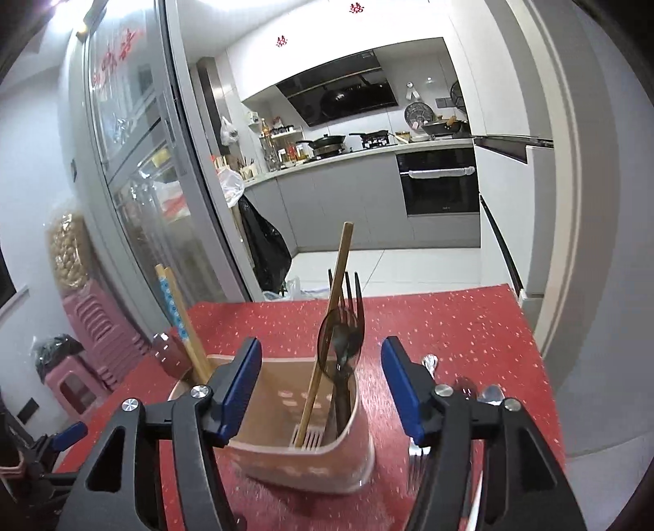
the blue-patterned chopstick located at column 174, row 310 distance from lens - 8 inches
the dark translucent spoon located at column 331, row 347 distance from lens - 6 inches
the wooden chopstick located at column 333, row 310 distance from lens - 6 inches
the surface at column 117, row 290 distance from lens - 45 inches
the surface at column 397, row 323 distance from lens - 15 inches
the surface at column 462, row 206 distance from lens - 59 inches
